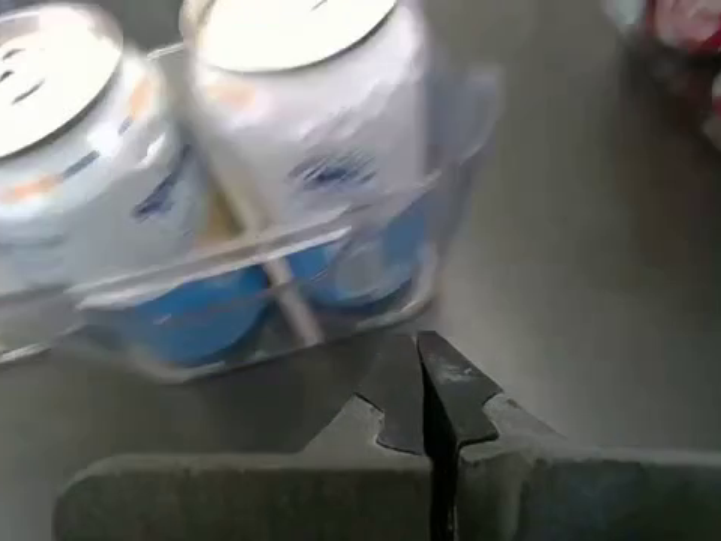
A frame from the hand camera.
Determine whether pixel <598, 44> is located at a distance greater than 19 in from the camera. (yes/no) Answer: No
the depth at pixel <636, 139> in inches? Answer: 9.9
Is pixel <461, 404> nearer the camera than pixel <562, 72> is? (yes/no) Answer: Yes
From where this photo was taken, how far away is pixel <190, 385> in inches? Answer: 8.4
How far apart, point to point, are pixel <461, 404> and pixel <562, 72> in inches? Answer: 10.5
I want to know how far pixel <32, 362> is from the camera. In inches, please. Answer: 8.8
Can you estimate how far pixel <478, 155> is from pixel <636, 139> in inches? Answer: 3.2
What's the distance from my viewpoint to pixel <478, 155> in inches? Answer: 10.1
